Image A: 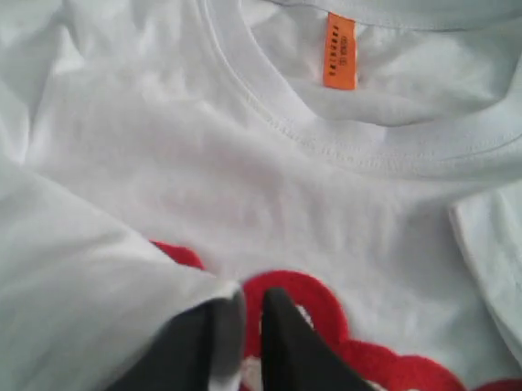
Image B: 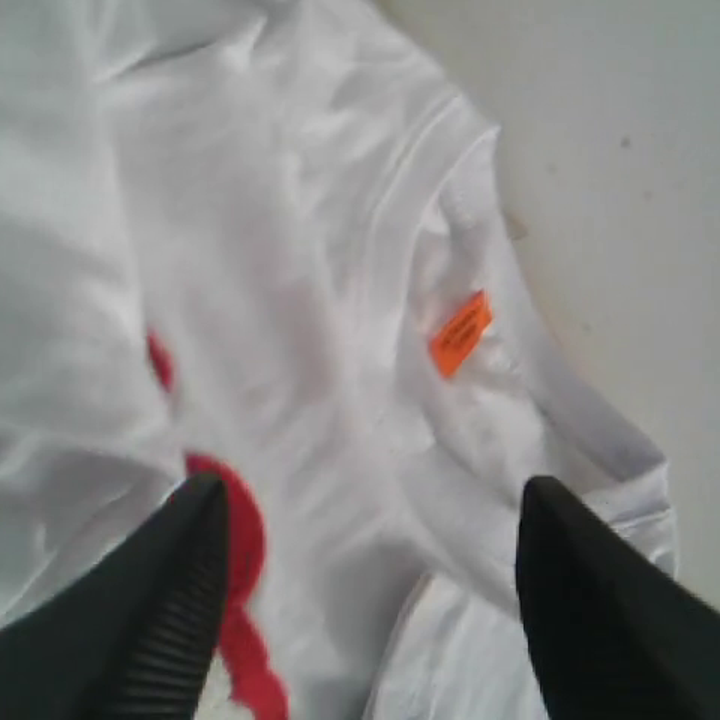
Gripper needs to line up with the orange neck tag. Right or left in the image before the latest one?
right

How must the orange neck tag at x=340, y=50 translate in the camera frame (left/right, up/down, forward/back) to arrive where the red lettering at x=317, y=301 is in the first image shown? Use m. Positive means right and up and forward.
(-0.021, -0.106, -0.060)

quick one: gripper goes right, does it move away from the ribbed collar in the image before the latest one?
No

